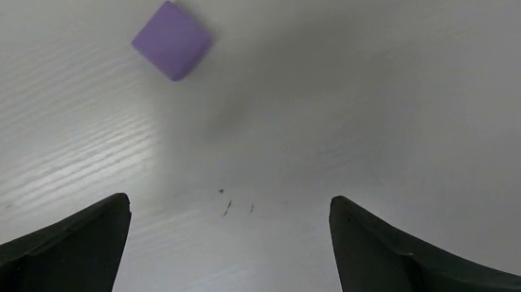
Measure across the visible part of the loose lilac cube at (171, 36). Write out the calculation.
Actual size ≈ 3.2 cm
Edges: (150, 19), (200, 60)
Apparent size = sqrt((200 - 150)^2 + (60 - 19)^2) = 65 px
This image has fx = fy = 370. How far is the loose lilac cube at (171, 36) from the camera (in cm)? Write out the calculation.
Distance from the camera = focal length * actual size / apparent size = 370 * 3.2 / 65 = 18.2 cm
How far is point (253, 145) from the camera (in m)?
0.22
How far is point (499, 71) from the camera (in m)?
0.22
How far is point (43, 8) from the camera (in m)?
0.20
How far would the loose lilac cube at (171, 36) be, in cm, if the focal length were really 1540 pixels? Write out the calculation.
Distance from the camera = focal length * actual size / apparent size = 1540 * 3.2 / 65 = 75.8 cm
